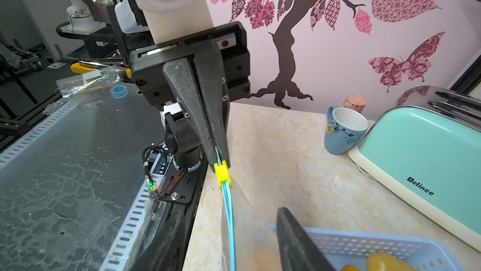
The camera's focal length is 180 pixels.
Using the gripper's own axes, the move from the fingertips to the light-blue basket @ (345, 247) is 19.3cm to the right, 23.7cm down and 12.4cm forward.
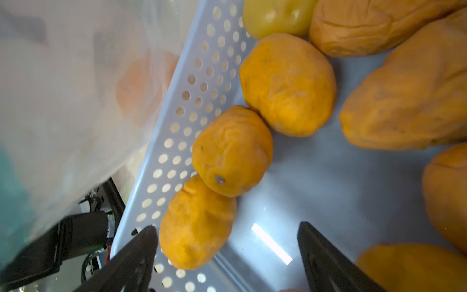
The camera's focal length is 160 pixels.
Using the gripper's own axes, the move from the fingertips to the bagged potato @ (355, 27) is 7.8cm to the right, 10.1cm up and 5.7cm forward.
